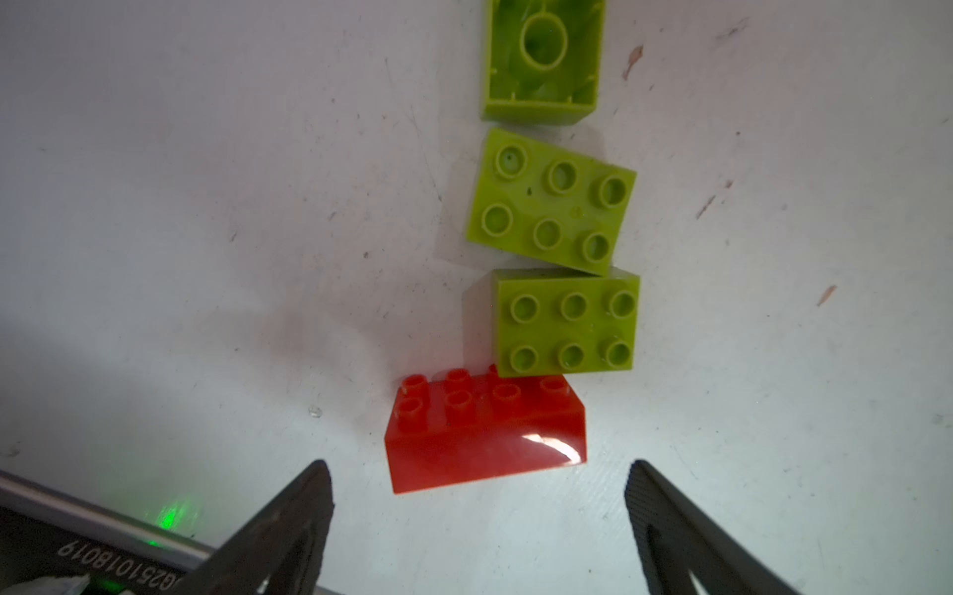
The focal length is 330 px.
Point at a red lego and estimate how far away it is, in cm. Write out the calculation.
Location: (484, 426)
Opposite edges: (385, 437), (582, 405)
Apparent span = √((582 − 385)² + (437 − 405)²) = 200 px
True span ≈ 6.2 cm
Distance = focal length × true span ÷ apparent span = 330 × 6.2 ÷ 200 = 10.2 cm
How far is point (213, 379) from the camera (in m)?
0.124
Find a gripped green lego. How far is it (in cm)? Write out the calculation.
Location: (544, 38)
Opposite edges: (484, 58), (599, 63)
Apparent span = √((599 − 484)² + (63 − 58)²) = 115 px
True span ≈ 3.2 cm
Distance = focal length × true span ÷ apparent span = 330 × 3.2 ÷ 115 = 9.2 cm
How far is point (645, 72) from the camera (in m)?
0.115
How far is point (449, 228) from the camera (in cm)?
12.0
